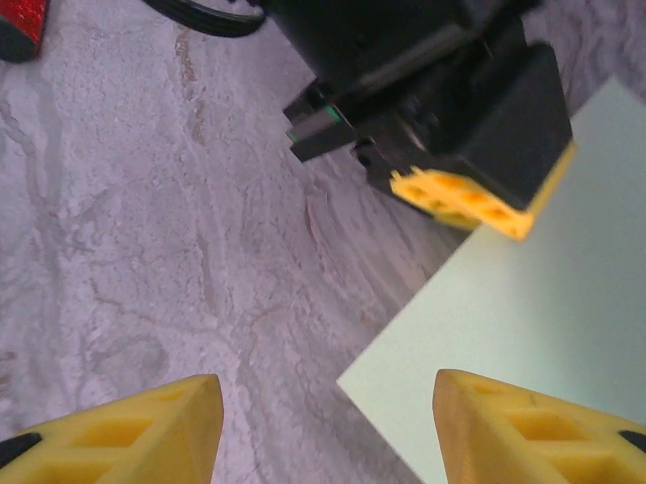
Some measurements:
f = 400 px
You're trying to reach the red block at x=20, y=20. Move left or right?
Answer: Confirmed: left.
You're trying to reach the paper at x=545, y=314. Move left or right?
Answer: Confirmed: right.
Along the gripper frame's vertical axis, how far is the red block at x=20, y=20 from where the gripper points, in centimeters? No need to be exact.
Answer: It's 9 cm up in the gripper's frame.
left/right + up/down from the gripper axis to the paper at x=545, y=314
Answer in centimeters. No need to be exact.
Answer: Move the gripper 9 cm right and 3 cm down.
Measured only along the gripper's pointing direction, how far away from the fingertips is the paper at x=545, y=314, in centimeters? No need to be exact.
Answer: I'd say 7 cm.
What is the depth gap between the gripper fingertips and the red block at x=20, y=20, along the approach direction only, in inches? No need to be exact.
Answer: About 9 in.
